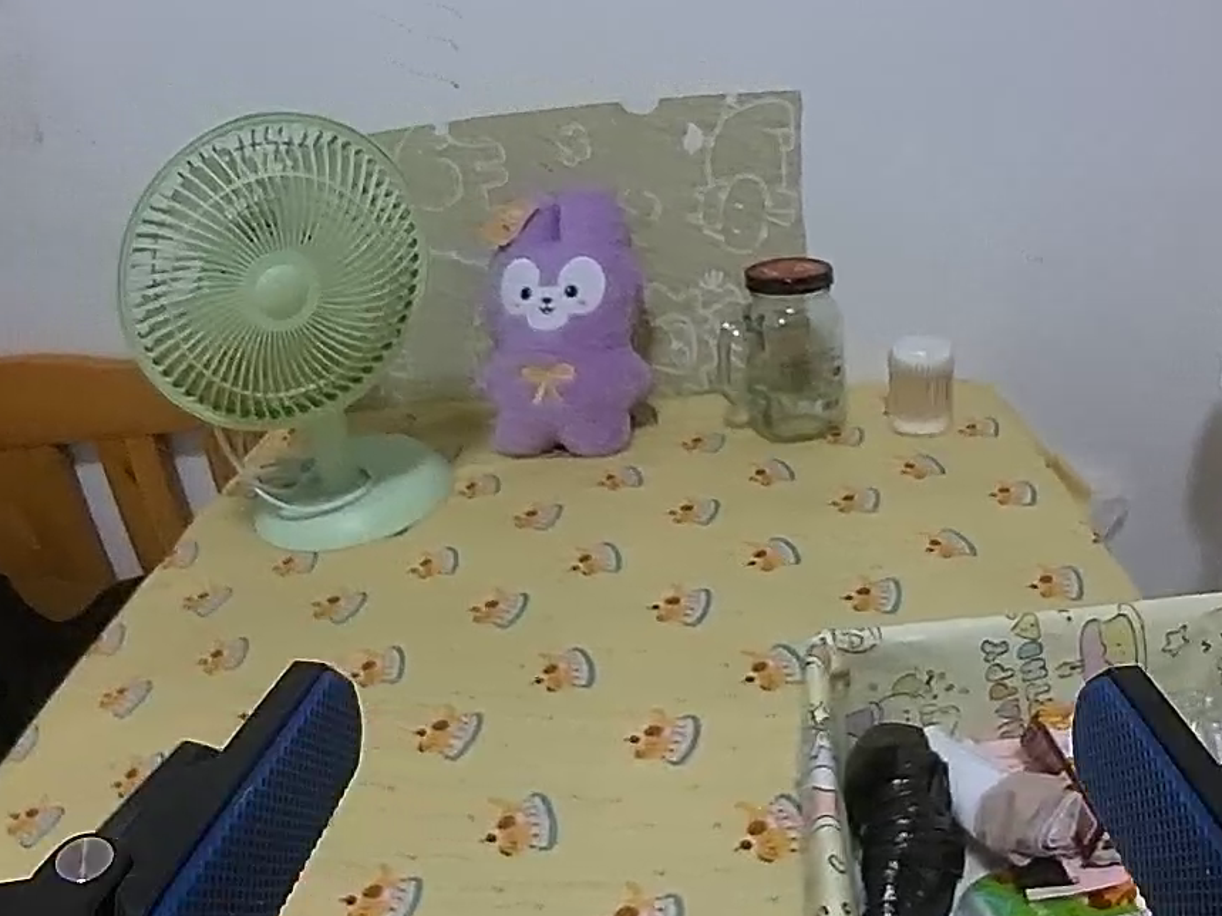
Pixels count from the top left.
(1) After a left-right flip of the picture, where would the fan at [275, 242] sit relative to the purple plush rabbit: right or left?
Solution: Right.
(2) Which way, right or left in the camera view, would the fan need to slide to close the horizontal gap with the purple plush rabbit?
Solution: Right.
